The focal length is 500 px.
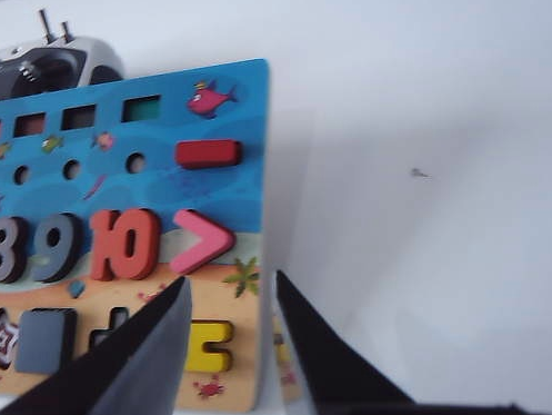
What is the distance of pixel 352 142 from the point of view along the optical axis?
317 mm

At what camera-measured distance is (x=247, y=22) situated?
425mm

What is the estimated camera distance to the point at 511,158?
27.7 centimetres

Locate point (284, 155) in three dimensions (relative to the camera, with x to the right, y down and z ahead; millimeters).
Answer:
(6, -34, 330)

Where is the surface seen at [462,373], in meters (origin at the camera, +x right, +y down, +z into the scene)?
(0.082, 0.073, 0.228)

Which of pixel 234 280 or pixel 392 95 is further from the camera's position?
pixel 392 95

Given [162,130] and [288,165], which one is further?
[288,165]

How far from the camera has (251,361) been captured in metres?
0.244

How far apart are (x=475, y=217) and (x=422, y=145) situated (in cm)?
5.7

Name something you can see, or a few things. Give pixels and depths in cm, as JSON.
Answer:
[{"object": "radio controller", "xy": [21, 72], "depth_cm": 36.8}]

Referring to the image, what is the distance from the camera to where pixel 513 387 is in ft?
0.720

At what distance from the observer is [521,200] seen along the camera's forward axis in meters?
0.262

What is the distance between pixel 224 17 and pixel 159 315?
0.394 metres

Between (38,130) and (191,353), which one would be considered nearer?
(191,353)

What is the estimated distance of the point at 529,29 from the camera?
0.321m

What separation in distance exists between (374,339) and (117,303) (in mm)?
137

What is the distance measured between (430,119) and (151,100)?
168mm

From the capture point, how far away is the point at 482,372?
226mm
